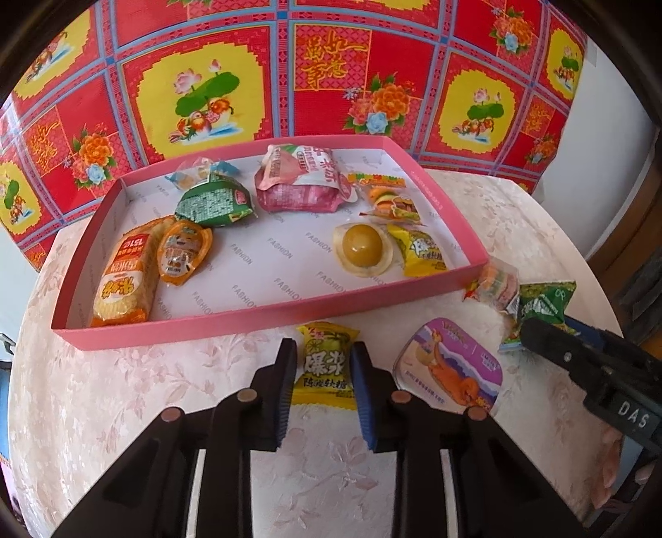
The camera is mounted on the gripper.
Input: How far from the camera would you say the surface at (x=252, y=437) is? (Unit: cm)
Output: 6 centimeters or so.
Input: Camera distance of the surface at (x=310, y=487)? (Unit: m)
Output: I'd estimate 0.09 meters.
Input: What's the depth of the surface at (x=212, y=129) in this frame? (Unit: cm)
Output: Looks like 18 centimeters.
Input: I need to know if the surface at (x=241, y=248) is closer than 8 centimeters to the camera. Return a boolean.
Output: False
